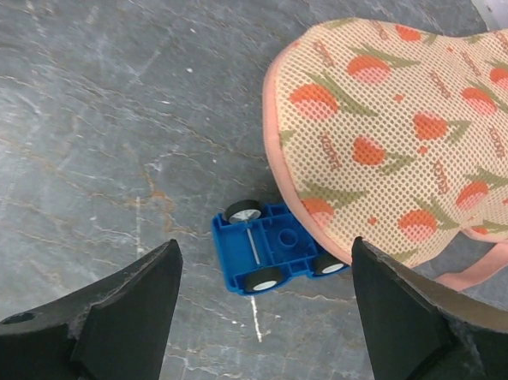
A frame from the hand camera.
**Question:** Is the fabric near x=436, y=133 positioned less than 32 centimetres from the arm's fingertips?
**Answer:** yes

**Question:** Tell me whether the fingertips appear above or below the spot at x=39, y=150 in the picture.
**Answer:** below

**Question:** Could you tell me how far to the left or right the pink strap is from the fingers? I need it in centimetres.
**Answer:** 22.0 centimetres to the right

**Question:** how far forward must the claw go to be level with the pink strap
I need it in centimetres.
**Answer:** 10.2 centimetres

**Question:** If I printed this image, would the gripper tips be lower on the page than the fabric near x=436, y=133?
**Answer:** yes

